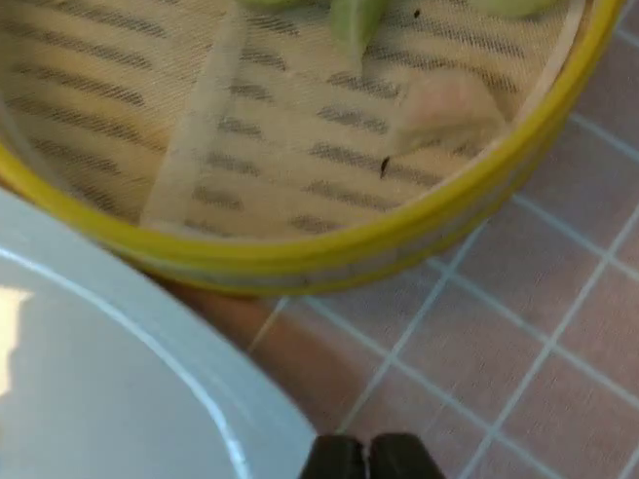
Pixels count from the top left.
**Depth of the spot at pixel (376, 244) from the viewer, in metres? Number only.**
0.283

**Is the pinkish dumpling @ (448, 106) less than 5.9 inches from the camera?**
no

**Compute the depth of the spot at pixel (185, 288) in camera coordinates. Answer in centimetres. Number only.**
34.7

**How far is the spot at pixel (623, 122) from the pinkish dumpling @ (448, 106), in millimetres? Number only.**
82

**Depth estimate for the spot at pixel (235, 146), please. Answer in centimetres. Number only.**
33.0

